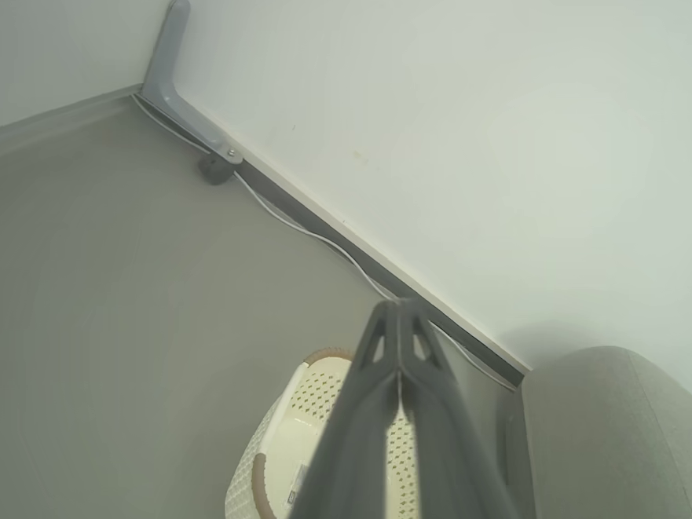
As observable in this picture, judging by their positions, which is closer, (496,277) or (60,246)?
(60,246)

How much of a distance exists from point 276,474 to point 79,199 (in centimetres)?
49.8

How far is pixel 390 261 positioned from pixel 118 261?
50.3 cm

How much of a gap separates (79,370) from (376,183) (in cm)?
55.8

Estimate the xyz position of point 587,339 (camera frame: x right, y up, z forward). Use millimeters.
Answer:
(575, -190, 819)

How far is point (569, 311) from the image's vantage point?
31.27 inches

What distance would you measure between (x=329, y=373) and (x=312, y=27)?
559 mm

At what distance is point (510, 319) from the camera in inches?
33.81

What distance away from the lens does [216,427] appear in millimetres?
515

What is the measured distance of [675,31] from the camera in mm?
492

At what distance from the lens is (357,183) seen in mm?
794

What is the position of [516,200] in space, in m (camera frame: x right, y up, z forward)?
(0.330, 0.115, 0.705)

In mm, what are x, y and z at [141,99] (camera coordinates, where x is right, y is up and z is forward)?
(-391, 310, 813)

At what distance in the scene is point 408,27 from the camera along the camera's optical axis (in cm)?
61.5

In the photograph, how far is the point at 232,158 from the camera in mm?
796

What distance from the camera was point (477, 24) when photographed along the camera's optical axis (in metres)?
0.581

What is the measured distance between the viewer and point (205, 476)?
47.1 cm

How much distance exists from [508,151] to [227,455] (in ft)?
2.138

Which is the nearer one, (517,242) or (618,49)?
(618,49)

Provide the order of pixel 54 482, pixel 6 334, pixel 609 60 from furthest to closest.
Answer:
1. pixel 609 60
2. pixel 6 334
3. pixel 54 482

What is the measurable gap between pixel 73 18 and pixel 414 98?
1.593 ft

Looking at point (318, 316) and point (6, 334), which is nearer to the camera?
point (6, 334)

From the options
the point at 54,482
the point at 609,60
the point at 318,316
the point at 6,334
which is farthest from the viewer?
the point at 318,316
